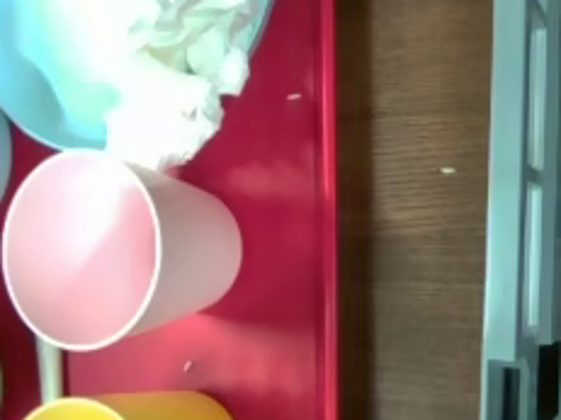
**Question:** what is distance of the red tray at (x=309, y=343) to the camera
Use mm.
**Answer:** 353 mm

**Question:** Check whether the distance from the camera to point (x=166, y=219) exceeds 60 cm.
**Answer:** No

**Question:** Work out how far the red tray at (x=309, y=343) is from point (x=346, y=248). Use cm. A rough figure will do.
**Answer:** 4 cm

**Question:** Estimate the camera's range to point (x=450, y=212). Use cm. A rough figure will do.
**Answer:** 33 cm

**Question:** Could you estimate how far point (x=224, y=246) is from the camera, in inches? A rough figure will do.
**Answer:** 14 in

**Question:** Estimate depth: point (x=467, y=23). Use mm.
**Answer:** 330 mm

